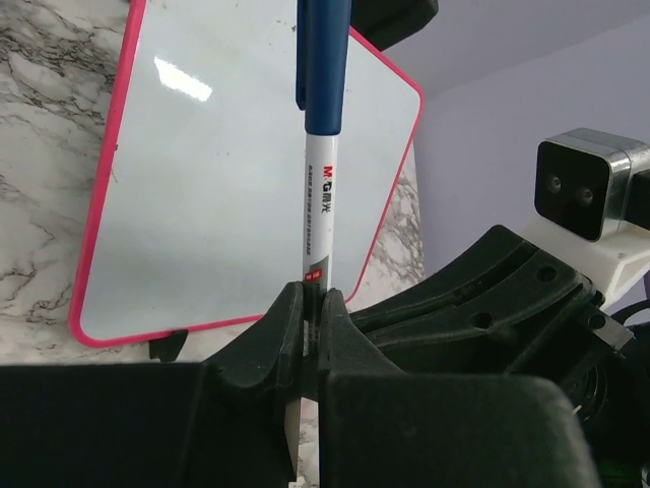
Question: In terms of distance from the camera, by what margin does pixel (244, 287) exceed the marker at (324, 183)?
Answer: 0.237 m.

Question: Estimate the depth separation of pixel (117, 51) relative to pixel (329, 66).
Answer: Roughly 0.233 m farther from the camera.

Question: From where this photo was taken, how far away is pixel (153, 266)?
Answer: Its depth is about 0.279 m.

